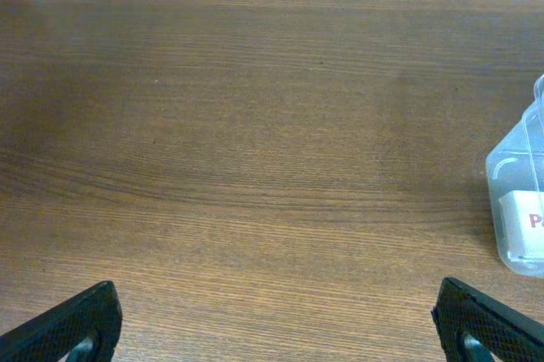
Input: Are the gripper fingertips closer than 8in to the container located at (536, 205)?
A. Yes
B. No
Output: B. No
